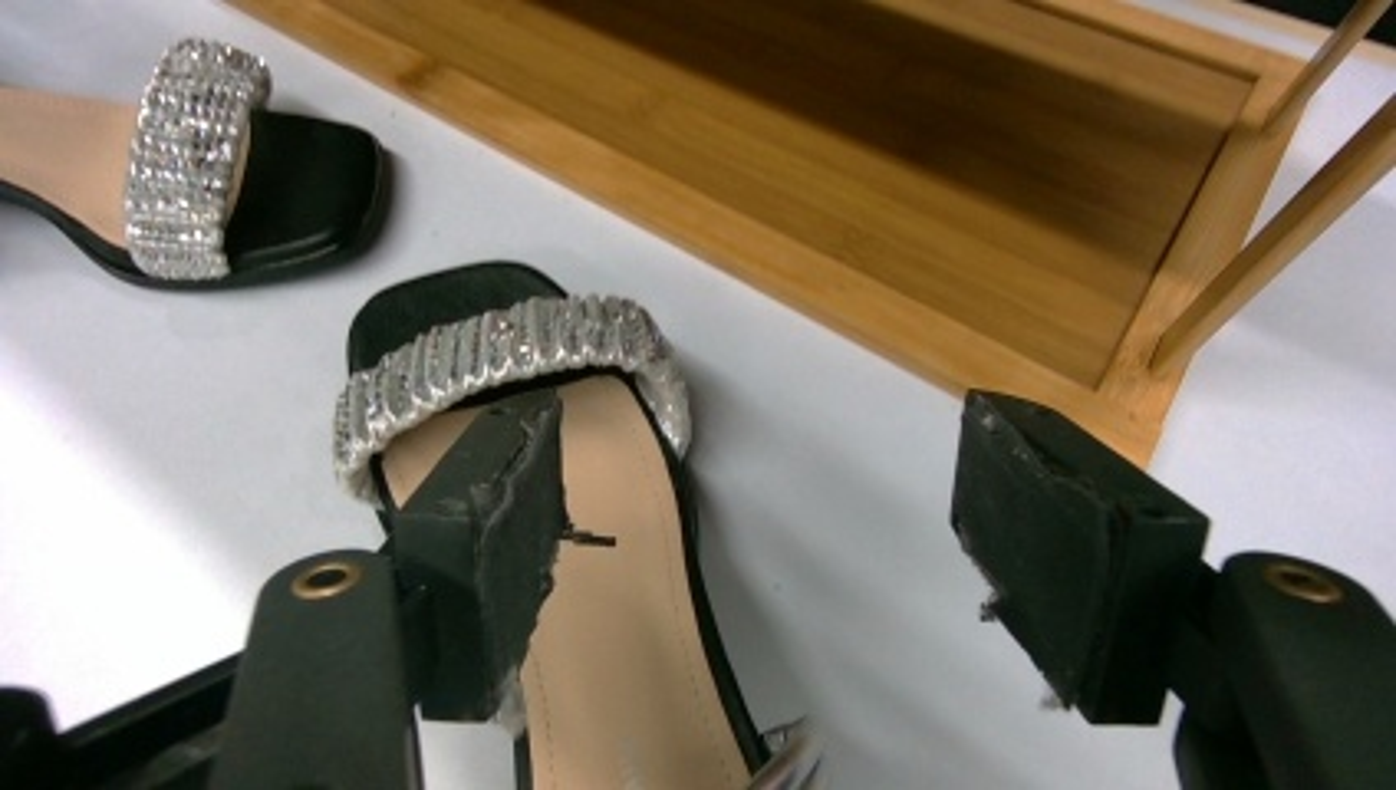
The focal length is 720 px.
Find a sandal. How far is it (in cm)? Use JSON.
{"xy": [225, 199], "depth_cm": 24.3}
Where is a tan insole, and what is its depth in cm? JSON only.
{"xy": [627, 719], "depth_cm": 14.7}
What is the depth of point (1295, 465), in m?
0.217
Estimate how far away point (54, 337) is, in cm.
25.2
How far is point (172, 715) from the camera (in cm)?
6.3
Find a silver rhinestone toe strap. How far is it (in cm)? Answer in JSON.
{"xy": [212, 83], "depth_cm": 24.8}
